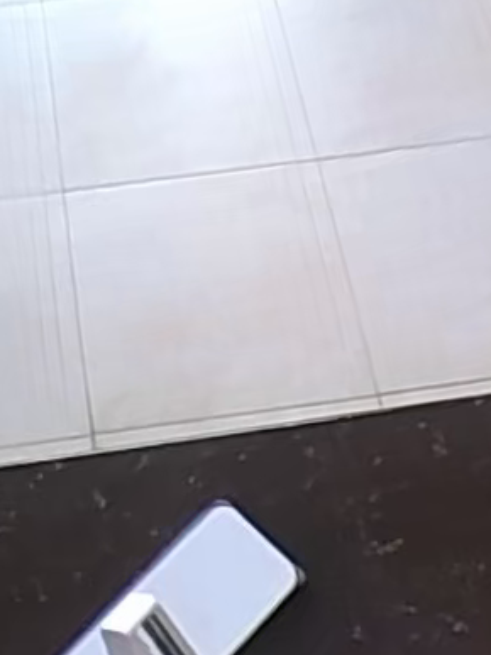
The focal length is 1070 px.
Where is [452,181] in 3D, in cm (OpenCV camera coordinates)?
(23.6, -16.8, 123.6)

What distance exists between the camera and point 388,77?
1299 mm

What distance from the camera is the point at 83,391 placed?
1.104m

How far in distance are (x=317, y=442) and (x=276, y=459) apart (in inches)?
1.73

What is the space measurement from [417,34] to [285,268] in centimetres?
38.9

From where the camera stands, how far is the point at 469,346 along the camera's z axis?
114.8cm

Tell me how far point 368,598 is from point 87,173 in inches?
21.92

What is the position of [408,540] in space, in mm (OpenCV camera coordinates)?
(149, 195, 1017)

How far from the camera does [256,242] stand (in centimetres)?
117.2

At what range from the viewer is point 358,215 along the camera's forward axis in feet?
3.961

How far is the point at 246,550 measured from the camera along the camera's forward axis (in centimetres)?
98.3

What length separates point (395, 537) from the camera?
101.5 centimetres

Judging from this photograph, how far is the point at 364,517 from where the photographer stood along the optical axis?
102.4 centimetres

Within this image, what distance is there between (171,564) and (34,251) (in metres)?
0.397

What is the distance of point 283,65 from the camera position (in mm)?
1295

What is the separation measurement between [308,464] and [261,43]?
1.825ft

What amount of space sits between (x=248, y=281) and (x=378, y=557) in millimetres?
320

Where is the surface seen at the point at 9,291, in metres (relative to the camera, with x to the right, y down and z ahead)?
(-0.259, -0.039, 1.150)
